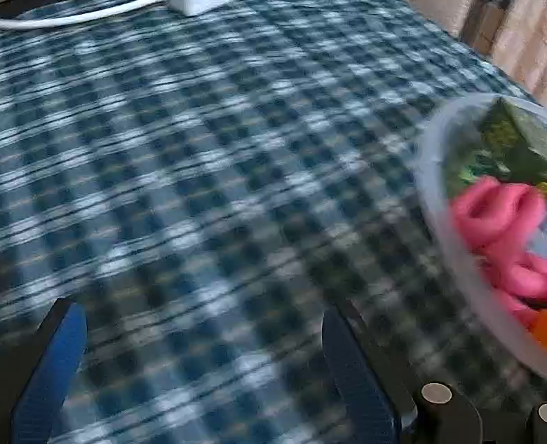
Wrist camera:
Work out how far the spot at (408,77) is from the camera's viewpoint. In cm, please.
34 centimeters

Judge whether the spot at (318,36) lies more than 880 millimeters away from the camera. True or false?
false

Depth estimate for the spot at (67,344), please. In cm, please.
10 centimeters

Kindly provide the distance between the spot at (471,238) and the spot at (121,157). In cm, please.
20 centimeters

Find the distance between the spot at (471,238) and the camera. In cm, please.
20 centimeters

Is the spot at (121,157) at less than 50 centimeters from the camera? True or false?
true

